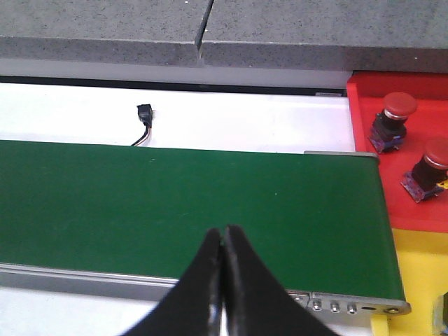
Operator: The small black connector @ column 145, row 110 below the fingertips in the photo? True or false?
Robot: False.
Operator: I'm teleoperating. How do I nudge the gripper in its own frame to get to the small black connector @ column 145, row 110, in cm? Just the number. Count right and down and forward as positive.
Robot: -12.1, 4.1, 41.3
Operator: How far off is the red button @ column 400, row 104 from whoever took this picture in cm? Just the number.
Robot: 40.0
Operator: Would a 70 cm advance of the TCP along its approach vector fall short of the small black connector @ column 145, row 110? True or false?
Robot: False.
